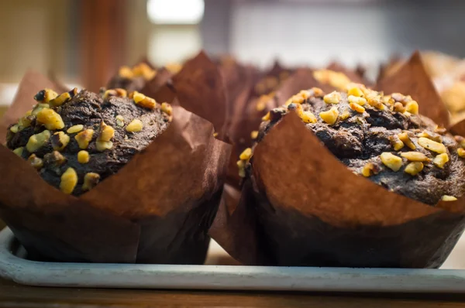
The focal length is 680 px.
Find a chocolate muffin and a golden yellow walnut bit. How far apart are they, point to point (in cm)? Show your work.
Chocolate muffin: at (86, 135), depth ≈ 27.7 cm
Golden yellow walnut bit: at (415, 156), depth ≈ 27.6 cm
Offset in the image plane ≈ 13.3 cm
Depth offset = 27.7 - 27.6 = 0.1 cm
Distance = √(offset in the image plane² + depth offset²) = √(13.3² + 0.1²) = 13.3 cm
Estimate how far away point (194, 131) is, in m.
0.27
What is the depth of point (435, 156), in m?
0.28
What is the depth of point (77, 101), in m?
0.29
